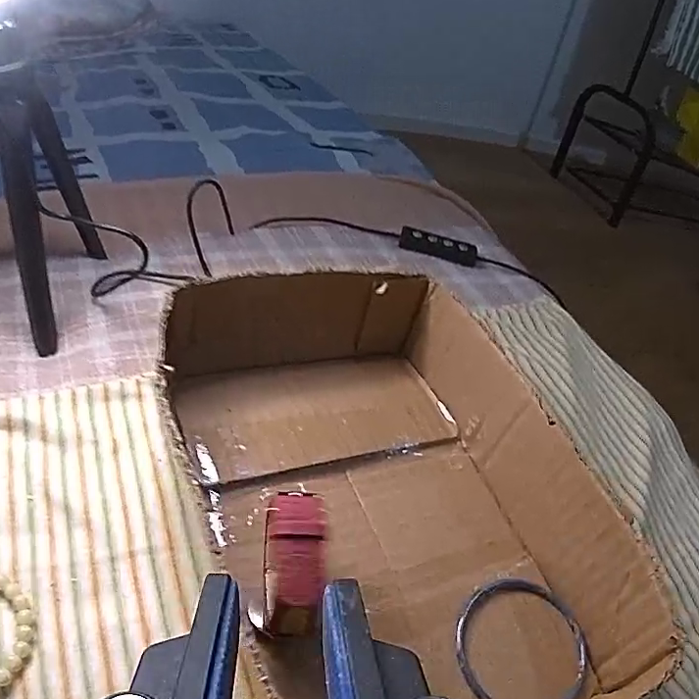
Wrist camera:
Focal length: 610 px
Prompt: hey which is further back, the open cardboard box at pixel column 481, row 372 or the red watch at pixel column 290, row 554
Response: the open cardboard box

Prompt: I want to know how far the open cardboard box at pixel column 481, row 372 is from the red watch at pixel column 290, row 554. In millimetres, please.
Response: 172 mm

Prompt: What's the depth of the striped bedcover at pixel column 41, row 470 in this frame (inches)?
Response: 11.4 in

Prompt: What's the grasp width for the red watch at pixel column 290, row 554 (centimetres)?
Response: 2.3 cm

